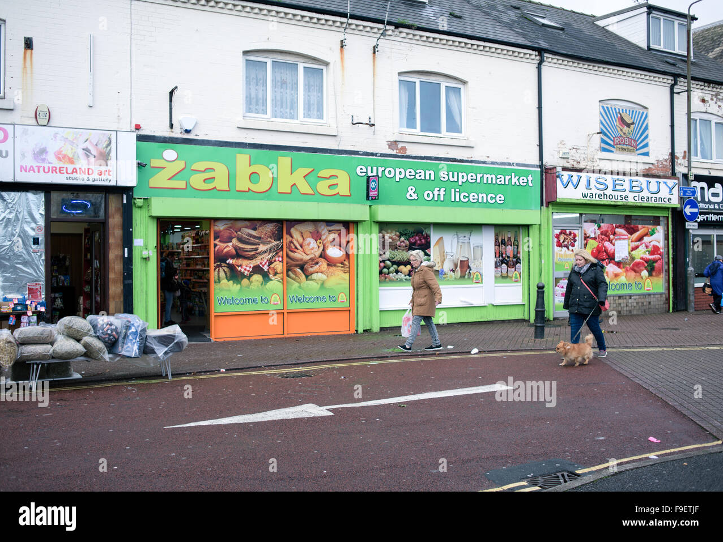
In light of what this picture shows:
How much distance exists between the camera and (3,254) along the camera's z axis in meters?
11.4

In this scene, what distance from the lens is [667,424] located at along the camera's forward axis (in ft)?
21.8

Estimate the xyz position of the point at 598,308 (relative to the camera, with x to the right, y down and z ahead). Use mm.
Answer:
(3904, 625, 10338)

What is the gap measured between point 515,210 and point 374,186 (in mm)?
4169

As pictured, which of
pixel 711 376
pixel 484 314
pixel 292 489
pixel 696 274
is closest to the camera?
pixel 292 489

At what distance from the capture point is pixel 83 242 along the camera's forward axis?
13.4 meters

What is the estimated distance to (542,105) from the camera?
16.8 m

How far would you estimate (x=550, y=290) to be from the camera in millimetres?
16789

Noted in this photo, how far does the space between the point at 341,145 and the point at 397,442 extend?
956cm

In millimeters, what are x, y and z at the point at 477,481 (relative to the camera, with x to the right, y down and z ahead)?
(906, 1640, 4883)

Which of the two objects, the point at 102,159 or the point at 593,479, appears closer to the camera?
the point at 593,479

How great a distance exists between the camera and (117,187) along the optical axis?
1206 centimetres

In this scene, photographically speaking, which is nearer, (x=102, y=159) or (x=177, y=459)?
(x=177, y=459)

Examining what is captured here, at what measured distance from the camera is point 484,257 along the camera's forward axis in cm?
1614

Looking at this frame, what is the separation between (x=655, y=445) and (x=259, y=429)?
3824 millimetres

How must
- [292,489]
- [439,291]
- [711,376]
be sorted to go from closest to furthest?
1. [292,489]
2. [711,376]
3. [439,291]

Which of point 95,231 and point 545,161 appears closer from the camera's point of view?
point 95,231

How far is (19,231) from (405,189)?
8.19 metres

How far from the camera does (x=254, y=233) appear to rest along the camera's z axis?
1349cm

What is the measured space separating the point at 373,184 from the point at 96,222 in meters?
5.89

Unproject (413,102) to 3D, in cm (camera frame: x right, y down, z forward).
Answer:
(129, -414, 1541)

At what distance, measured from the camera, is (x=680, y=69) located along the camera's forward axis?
64.3 ft

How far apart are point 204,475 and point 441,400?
3.51 meters
